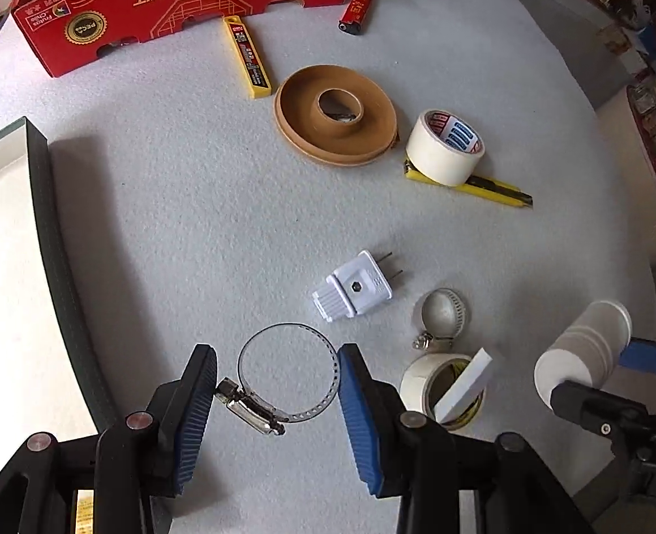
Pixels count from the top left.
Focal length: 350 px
Query: Out of the surface at <320, 390> and the surface at <419, 25>, which one is the farther away?
Result: The surface at <419, 25> is farther.
Query: Straight-line distance, the surface at <419, 25> to the surface at <484, 450>?
Result: About 0.377 m apart.
Query: At what distance from the camera does the surface at <139, 143> appear?
Result: Around 0.204 m.
Query: The surface at <31, 72> is less than 0.13 m from camera, true? Return a boolean.
Result: false
Query: Does the surface at <230, 509> fall at a range of less than 0.076 m from the camera? Return a boolean.
Result: false
